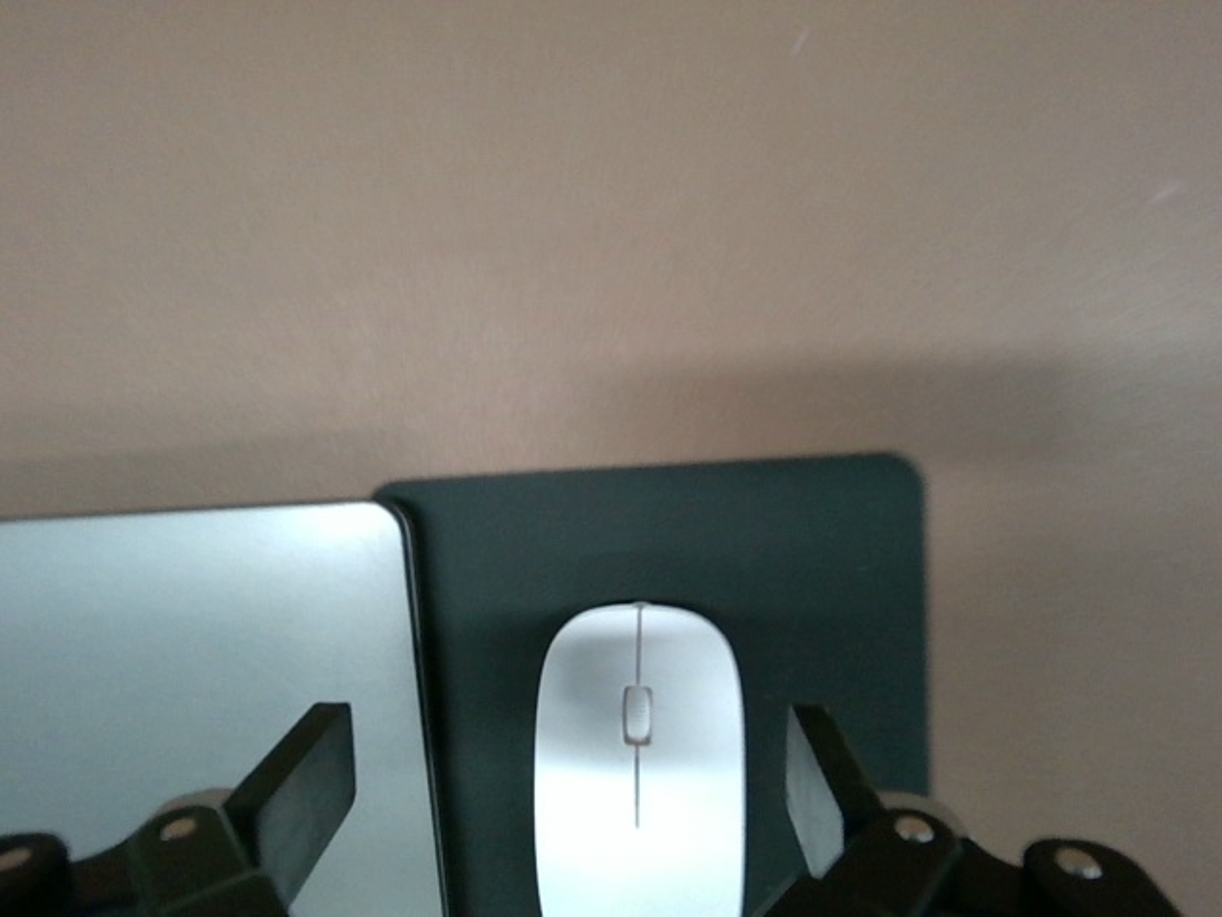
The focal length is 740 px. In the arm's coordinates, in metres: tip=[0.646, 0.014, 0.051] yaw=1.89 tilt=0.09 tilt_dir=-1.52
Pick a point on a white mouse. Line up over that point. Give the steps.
White mouse: at (638, 765)
Where the gripper would land: (595, 676)
Error right in the image ≈ 0.011 m
Error up in the image ≈ -0.026 m
Image right, in the arm's axes = (cos(yaw), sin(yaw)) = (cos(1.89), sin(1.89)) = (-0.314, 0.949)
Image up, in the arm's axes = (-sin(yaw), cos(yaw)) = (-0.949, -0.314)
Move = error right · image right + error up · image up = 0.011 · (-0.314, 0.949) + (-0.026) · (-0.949, -0.314) = (0.021, 0.019) m
Goal = tip + move = (0.646, 0.014) + (0.021, 0.019) = (0.667, 0.033) m
Length of the move = √(0.021² + 0.019²) = 0.028 m
Lined up to begin with (within 0.02 m)? 0.028 ≥ 0.02, so no
